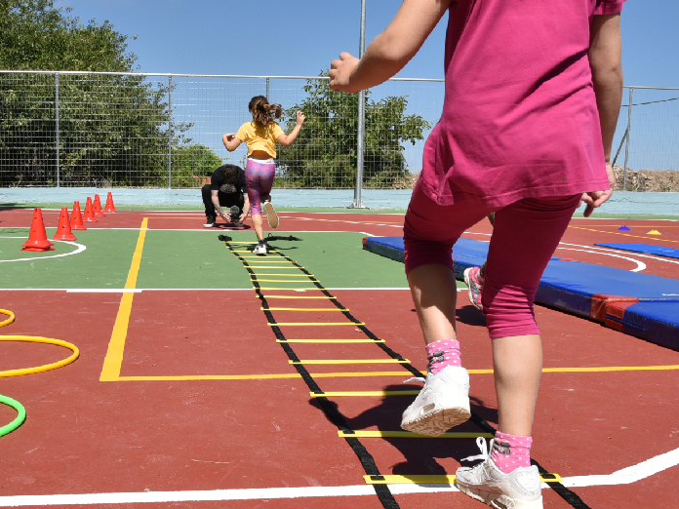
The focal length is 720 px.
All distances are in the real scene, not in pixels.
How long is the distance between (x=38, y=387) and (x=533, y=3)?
108 inches

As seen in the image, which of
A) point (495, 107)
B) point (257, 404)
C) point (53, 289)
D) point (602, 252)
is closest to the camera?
point (495, 107)

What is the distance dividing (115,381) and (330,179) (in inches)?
648

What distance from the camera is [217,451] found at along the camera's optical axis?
8.77 feet

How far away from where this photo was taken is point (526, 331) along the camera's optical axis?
2363 millimetres

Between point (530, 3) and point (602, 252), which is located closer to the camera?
point (530, 3)

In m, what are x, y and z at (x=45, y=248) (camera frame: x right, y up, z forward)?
(-3.63, 0.08, 8.57)

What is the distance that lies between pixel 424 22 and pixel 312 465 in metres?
1.55

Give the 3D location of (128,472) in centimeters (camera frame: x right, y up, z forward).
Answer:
(-74, -77, 245)

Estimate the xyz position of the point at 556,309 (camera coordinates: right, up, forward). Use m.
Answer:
(1.73, -0.45, 5.94)

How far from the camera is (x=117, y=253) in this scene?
29.0 ft

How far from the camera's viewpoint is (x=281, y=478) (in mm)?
2461

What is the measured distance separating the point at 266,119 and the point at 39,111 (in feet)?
39.4

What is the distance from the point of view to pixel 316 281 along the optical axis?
7.07m

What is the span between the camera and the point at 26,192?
60.7 feet

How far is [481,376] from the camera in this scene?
3.91 m

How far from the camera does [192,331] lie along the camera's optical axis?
469 centimetres

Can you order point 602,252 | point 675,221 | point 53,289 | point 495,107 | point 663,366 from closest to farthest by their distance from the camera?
1. point 495,107
2. point 663,366
3. point 53,289
4. point 602,252
5. point 675,221

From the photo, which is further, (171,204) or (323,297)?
(171,204)

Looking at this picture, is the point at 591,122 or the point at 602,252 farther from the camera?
the point at 602,252

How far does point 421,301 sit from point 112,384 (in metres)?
1.74

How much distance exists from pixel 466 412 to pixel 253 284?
4.50m

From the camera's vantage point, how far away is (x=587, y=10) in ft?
7.43
